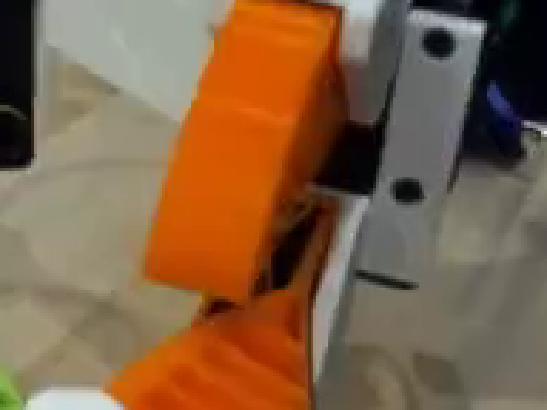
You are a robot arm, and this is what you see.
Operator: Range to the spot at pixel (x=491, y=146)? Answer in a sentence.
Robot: The spot at pixel (x=491, y=146) has a depth from the camera of 58.0 cm.
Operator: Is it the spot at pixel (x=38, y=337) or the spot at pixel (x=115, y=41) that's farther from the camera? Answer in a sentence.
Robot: From the camera's viewpoint, the farther of the spot at pixel (x=38, y=337) and the spot at pixel (x=115, y=41) is the spot at pixel (x=38, y=337).
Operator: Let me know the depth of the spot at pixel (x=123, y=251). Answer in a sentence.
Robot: The camera's distance to the spot at pixel (x=123, y=251) comes out to 45.0 cm.
